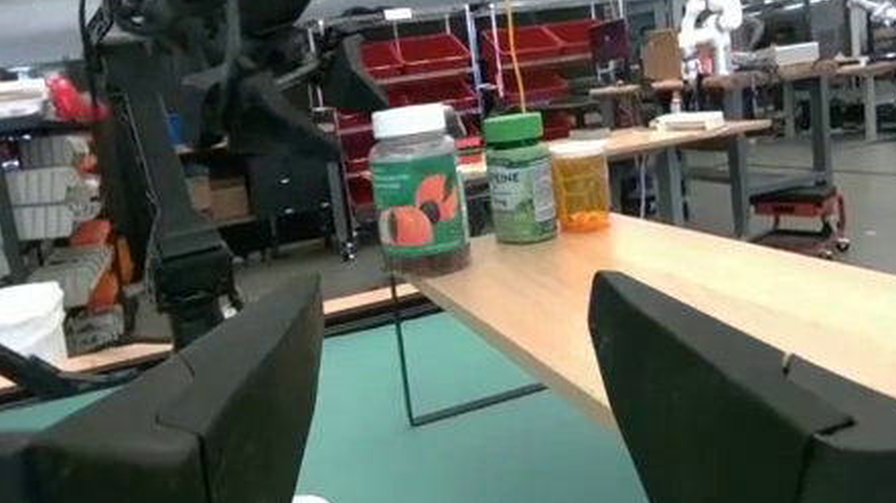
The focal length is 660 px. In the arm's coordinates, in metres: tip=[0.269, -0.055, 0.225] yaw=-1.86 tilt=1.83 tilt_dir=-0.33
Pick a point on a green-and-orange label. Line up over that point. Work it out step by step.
Green-and-orange label: pixel (418, 189)
Going straight down, the gripper lands: below the picture
Offset right in the picture ≈ 0.004 m
Offset up in the picture ≈ 0.351 m
Picture right, in the arm's axes = (cos(yaw), sin(yaw)) = (cos(-1.86), sin(-1.86)) = (-0.285, -0.958)
Picture up, in the arm's axes = (-sin(yaw), cos(yaw)) = (0.958, -0.285)
Move = offset right × picture right + offset up × picture up = 0.004 × (-0.285, -0.958) + 0.351 × (0.958, -0.285) = (0.335, -0.104) m
New position = tip + move = (0.269, -0.055) + (0.335, -0.104) = (0.604, -0.159) m
Length of the move = √(0.335² + (-0.104)²) = 0.351 m
Lined up before the move (within 0.02 m)? 0.351 ≥ 0.02, so no
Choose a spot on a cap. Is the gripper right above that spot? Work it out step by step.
Cap: pixel (422, 118)
Going straight down, the gripper lands: below the picture
Offset right in the picture ≈ 0.015 m
Offset up in the picture ≈ 0.361 m
Picture right, in the arm's axes = (cos(yaw), sin(yaw)) = (cos(-1.86), sin(-1.86)) = (-0.285, -0.958)
Picture up, in the arm's axes = (-sin(yaw), cos(yaw)) = (0.958, -0.285)
Move = offset right × picture right + offset up × picture up = 0.015 × (-0.285, -0.958) + 0.361 × (0.958, -0.285) = (0.342, -0.117) m
New position = tip + move = (0.269, -0.055) + (0.342, -0.117) = (0.611, -0.172) m
Length of the move = √(0.342² + (-0.117)²) = 0.361 m
Lined up (within 0.02 m)? 0.361 ≥ 0.02, so no
